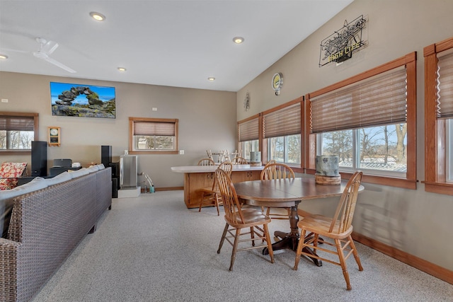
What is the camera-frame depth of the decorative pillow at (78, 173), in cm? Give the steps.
Edges: (70, 174), (88, 169)
Actual size parallel to the image plane ≈ 24.5 cm
Size in pixels = √((88 − 70)² + (174 − 169)²) = 19 px
Focal length ≈ 210 px
Depth = focal length × actual size / size in pixels = 210 × 24.5 / 19 = 270.8 cm
